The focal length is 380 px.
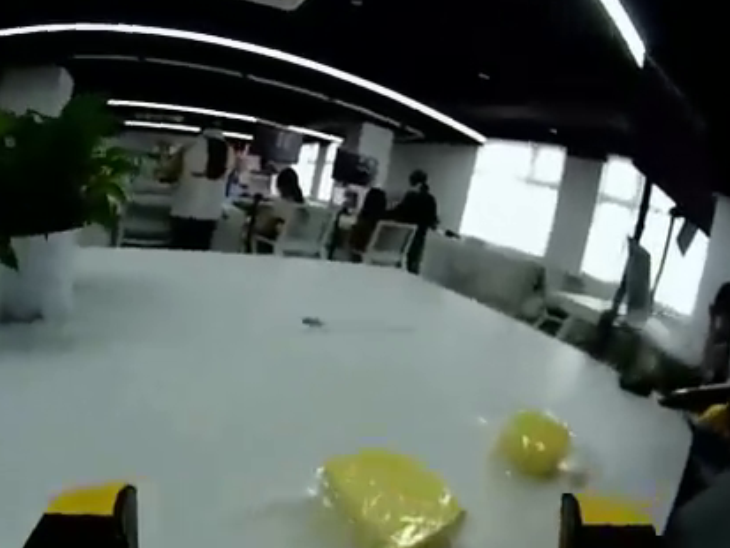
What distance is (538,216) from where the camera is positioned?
4969 millimetres

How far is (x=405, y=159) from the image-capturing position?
22.819 feet

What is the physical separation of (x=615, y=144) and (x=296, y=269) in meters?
4.74

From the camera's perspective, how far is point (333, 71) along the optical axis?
3.96m

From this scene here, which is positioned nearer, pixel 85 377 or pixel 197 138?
pixel 85 377

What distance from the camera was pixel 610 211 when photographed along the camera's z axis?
13.490 ft

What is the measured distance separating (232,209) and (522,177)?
4225mm

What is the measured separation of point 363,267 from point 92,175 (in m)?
0.97

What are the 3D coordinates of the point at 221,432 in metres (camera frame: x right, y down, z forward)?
(-0.128, 0.139, 0.295)

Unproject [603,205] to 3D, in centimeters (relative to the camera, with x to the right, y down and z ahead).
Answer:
(316.3, -99.3, 420.4)

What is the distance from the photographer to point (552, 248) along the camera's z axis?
475.5cm

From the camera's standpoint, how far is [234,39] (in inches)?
126.68

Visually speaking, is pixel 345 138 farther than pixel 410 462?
Yes

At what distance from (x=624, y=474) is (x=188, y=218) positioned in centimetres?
280.7

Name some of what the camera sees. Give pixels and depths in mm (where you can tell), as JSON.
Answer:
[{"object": "potted plant", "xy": [30, 202]}, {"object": "rounder block", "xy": [536, 441], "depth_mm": 331}, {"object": "white table", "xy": [119, 388], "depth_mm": 308}, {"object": "flat squarish block", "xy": [389, 508], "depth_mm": 202}]

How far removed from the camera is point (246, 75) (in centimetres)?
473.6

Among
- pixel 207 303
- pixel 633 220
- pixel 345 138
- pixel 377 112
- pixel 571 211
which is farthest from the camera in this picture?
pixel 345 138

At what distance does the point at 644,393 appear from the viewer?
63.7 centimetres
